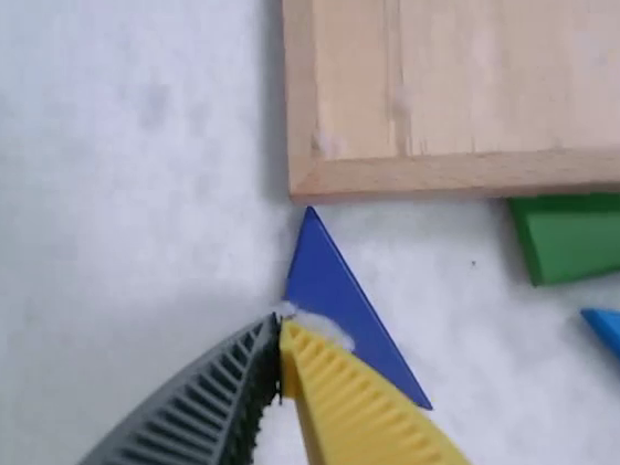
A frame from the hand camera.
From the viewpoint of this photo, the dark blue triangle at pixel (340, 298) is 15 cm away.
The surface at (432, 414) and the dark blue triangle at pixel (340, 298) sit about 4 cm from each other.
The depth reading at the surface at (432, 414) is 14 cm.
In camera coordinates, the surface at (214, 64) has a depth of 17 cm.
